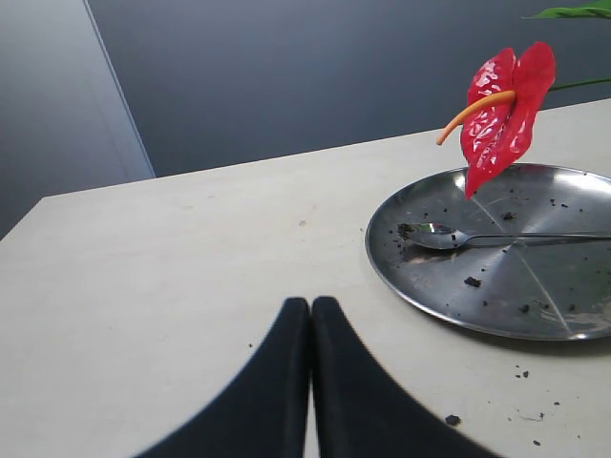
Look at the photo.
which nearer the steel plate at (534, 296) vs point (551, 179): the steel plate at (534, 296)
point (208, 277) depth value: 48.3 cm
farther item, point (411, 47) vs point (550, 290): point (411, 47)
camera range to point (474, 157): 40.0 cm
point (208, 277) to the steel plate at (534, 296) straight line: 30.1 cm
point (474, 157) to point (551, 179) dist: 16.3 cm
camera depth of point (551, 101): 101.2 cm
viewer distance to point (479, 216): 48.7 cm
